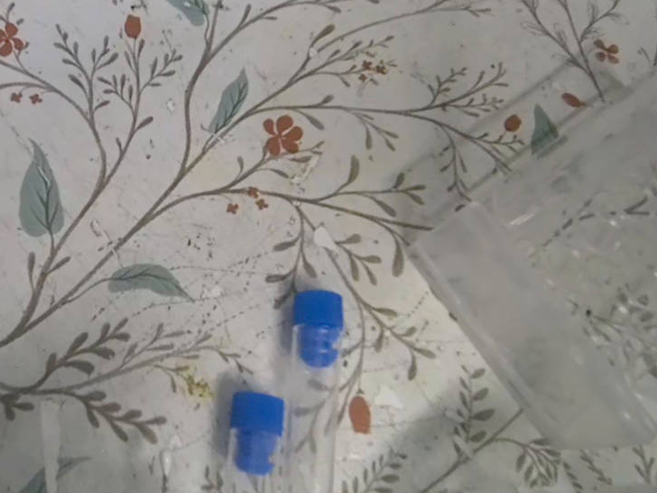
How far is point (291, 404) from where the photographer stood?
0.196 m

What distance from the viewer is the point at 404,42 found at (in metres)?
0.263

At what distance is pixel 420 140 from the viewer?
24.9 centimetres

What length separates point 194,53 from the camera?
22.4 centimetres

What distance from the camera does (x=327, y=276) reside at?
216mm

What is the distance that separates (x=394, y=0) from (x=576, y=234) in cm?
10.9

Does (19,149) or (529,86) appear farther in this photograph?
(529,86)

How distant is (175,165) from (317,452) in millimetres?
98

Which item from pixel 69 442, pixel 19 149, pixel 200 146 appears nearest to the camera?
pixel 69 442

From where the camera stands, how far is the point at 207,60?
0.738 ft

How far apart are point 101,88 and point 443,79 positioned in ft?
0.445

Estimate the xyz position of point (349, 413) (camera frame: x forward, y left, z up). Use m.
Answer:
(0.203, -0.004, -0.049)

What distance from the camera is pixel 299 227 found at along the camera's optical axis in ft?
0.714

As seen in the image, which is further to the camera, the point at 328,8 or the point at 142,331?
the point at 328,8

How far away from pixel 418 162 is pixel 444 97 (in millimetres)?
32

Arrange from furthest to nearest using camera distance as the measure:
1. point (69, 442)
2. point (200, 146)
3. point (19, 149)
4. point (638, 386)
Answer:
point (638, 386), point (200, 146), point (19, 149), point (69, 442)

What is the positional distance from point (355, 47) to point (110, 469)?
0.174 meters

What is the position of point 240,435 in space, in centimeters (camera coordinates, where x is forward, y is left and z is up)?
(17.7, 2.6, -5.1)

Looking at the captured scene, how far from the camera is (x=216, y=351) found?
0.192 meters

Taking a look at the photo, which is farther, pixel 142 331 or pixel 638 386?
pixel 638 386

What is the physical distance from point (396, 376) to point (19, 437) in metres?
0.121

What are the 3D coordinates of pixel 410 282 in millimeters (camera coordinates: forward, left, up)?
(228, -25, -11)

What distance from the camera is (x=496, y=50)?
10.97 inches
